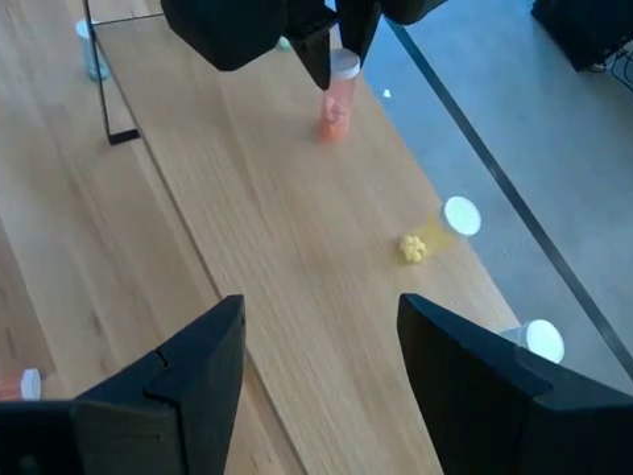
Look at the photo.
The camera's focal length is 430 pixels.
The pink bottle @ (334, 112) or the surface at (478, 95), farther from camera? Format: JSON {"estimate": "surface at (478, 95)"}
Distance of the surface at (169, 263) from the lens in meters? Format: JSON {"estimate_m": 0.405}
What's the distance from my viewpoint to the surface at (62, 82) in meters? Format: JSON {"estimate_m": 0.436}
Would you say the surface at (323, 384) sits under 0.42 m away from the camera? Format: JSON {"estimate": true}
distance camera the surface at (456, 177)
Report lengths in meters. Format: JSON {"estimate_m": 1.815}
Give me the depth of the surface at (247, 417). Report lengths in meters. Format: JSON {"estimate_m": 0.378}
